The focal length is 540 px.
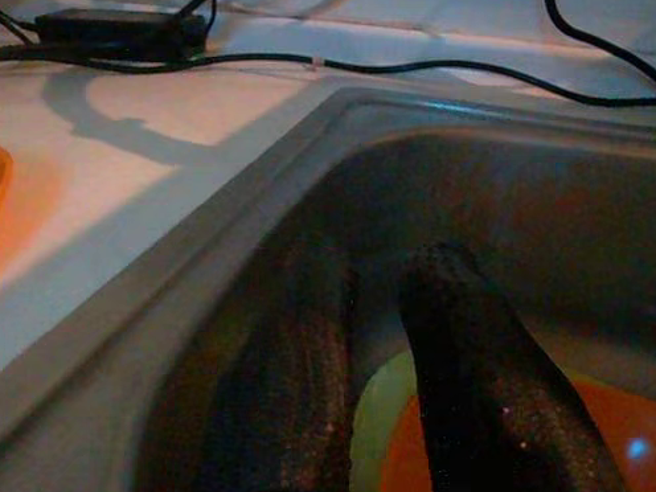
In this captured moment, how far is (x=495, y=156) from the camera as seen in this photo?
13.62 inches

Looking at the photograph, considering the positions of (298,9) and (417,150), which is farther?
(298,9)

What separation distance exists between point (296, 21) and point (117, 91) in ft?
0.54

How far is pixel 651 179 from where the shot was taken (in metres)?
0.33

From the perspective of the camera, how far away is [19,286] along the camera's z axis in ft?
0.60

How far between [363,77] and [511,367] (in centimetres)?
38.6

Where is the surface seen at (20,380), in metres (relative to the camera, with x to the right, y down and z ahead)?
(-0.082, 0.036, 0.145)

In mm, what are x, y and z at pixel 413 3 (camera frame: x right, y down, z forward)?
(69, -196, 414)

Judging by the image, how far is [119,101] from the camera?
1.176ft

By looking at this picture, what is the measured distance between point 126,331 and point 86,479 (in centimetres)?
4.9

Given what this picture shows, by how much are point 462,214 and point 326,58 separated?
0.18m

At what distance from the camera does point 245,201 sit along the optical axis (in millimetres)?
240

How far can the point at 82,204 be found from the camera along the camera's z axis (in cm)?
23.5

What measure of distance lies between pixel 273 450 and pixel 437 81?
15.81 inches

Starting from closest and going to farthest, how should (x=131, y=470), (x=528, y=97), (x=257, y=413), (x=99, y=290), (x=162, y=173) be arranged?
(x=257, y=413)
(x=131, y=470)
(x=99, y=290)
(x=162, y=173)
(x=528, y=97)

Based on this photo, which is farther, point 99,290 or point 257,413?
point 99,290

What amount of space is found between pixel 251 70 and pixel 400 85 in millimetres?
122

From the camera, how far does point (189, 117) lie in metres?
0.34

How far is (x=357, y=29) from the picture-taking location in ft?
1.41

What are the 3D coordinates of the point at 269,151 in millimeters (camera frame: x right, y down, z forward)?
(-33, -53, 293)

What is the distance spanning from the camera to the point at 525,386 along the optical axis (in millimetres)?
63

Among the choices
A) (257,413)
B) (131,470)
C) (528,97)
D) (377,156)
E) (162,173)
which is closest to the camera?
(257,413)

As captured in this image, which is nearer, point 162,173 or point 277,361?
point 277,361
